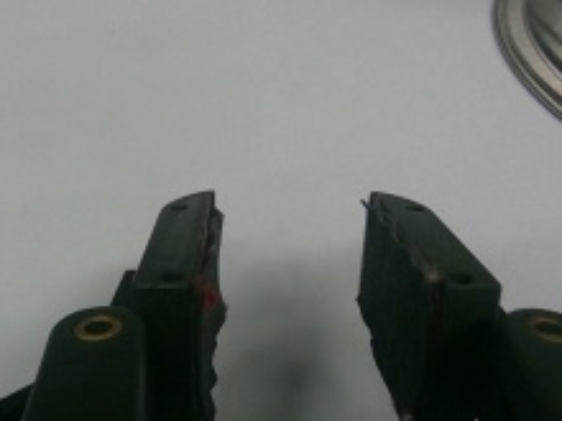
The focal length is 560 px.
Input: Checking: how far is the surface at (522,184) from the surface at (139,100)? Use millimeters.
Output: Roughly 113 mm.
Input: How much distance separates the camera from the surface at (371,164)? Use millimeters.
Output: Roughly 155 mm.
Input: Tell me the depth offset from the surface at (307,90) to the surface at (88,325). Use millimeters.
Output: Roughly -106 mm.
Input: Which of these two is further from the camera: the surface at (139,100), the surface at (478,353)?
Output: The surface at (139,100).
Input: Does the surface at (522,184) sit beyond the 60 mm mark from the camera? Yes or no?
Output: Yes.
